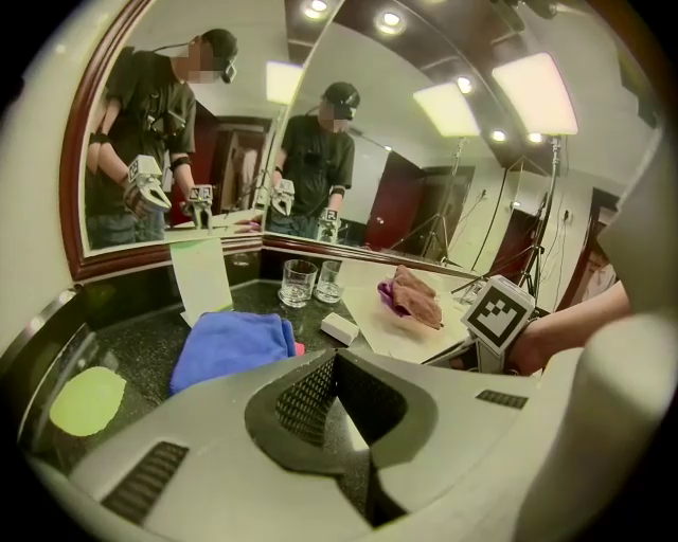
Does the surface at column 449, row 317 fall at a range of less than 38 inches from the camera? yes
Is the surface at column 214, row 341 nearer the camera than the surface at column 336, row 267, or is it the reverse? surface at column 214, row 341
Is the surface at column 298, row 371 more than 6 inches from where the picture was taken? no
How far from the camera would you say the surface at column 412, row 165 is (inches)? Leave out the unit. 69.5
Order the surface at column 295, row 295 and the surface at column 460, row 363 by distance to the camera: which is closest? surface at column 460, row 363
Judging from the image, how far is the surface at column 298, row 371 from the surface at column 449, row 317 (inches)? Leave out the unit. 25.8
